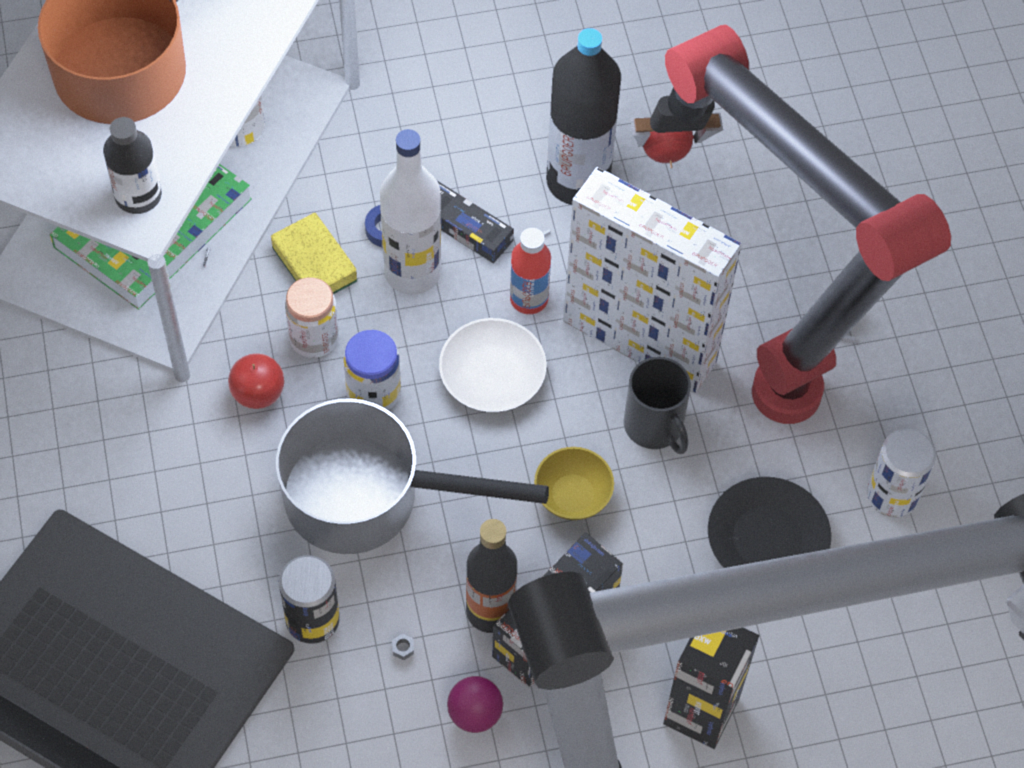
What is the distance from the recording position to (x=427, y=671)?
2.64 m

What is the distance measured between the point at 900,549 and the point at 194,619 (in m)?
0.96

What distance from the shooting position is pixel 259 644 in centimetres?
264.2

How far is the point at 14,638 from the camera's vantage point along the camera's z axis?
8.653 feet

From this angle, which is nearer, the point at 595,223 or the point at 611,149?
the point at 595,223

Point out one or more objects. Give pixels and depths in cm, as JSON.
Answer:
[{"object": "bowl", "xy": [492, 364], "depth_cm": 284.3}]

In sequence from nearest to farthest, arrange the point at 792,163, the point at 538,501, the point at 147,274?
the point at 792,163, the point at 538,501, the point at 147,274

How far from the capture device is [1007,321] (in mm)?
2896

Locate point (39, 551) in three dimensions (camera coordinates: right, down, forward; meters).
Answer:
(-0.581, 0.206, 2.694)

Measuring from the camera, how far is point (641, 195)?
2.63 meters

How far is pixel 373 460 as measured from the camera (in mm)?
2773

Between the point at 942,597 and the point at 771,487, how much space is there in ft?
0.82

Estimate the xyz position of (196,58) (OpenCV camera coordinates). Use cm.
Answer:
(-39.3, -40.6, 273.1)

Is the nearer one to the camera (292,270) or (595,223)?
(595,223)

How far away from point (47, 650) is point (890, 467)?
104.0cm

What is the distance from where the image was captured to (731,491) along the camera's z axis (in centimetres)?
274.5

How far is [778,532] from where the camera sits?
273.6 cm

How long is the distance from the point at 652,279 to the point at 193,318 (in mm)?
620
